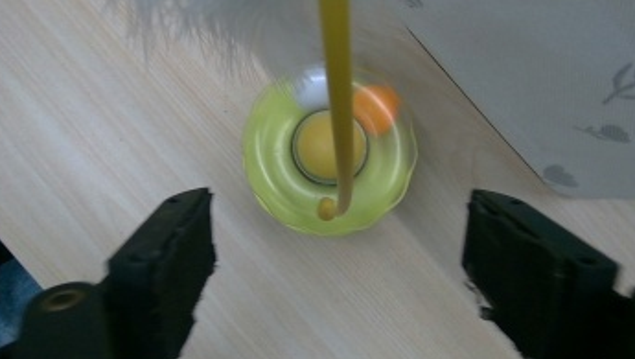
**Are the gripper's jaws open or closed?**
The gripper's jaws are open.

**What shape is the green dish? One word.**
Round

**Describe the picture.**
A robot gripper's black jaws are spread over a pale wooden table with a green dish on it, while a yellow stick and something white and fluffy are in front of the camera and a grey patterned sheet lies at the upper right.

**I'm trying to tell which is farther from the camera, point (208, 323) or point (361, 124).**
Point (208, 323)

